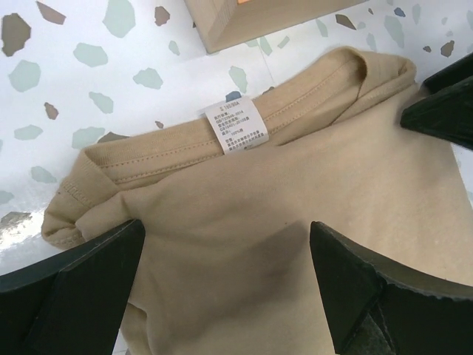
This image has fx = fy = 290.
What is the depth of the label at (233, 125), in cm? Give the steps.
Physical size ~ 2.9 cm
Edges: (216, 134), (259, 114)
Apparent size = sqrt((259 - 216)**2 + (134 - 114)**2) = 47 px
Distance from the camera = focal length * physical size / apparent size = 290 * 2.9 / 47 = 17.9 cm
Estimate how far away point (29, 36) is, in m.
0.139
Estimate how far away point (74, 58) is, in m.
0.146
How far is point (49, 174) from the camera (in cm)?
14.2
